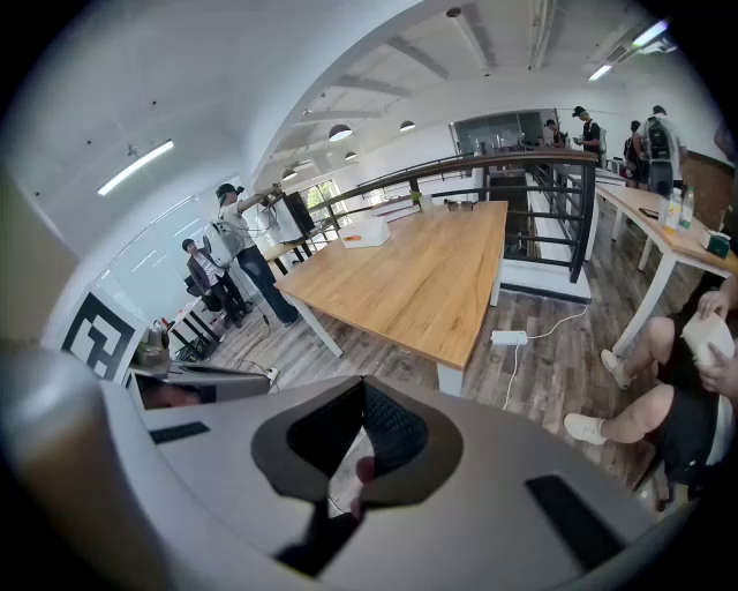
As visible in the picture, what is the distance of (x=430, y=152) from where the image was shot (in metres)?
4.888

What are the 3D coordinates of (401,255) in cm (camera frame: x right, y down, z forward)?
(12.7, -13.7, 64.2)

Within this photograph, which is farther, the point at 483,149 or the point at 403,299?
the point at 483,149

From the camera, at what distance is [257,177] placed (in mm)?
2960

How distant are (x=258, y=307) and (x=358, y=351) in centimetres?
220.5

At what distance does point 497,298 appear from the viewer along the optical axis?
110.6 centimetres

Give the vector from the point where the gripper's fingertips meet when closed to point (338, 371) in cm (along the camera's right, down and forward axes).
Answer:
(-21.5, 53.6, 111.1)

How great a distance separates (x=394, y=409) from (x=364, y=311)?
39.7 centimetres

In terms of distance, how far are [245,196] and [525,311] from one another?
467.4cm

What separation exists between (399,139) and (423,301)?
23.963ft

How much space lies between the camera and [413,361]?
1077 millimetres

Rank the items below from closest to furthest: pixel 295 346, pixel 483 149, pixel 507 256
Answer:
pixel 507 256
pixel 295 346
pixel 483 149

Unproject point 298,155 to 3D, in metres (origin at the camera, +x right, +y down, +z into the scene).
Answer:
(-2.160, -4.204, 4.322)

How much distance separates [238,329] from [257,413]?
3148 mm

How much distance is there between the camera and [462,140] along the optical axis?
14.047ft

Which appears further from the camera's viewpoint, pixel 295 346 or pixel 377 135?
pixel 377 135

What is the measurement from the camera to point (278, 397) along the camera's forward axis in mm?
67

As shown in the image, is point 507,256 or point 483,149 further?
point 483,149

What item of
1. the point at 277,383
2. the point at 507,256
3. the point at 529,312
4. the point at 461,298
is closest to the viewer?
the point at 461,298

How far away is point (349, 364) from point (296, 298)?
0.748 metres

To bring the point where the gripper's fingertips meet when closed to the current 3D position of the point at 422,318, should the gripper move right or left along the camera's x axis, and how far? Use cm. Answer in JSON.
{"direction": "right", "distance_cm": 12.8}

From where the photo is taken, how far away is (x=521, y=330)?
2.992 feet

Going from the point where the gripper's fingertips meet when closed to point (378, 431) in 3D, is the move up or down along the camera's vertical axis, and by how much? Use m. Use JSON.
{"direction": "down", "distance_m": 0.025}

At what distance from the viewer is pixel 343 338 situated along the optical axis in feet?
4.817

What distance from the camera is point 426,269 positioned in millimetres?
516

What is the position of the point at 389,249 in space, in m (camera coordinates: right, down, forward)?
(0.089, -0.179, 0.725)

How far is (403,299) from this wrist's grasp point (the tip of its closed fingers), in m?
0.356
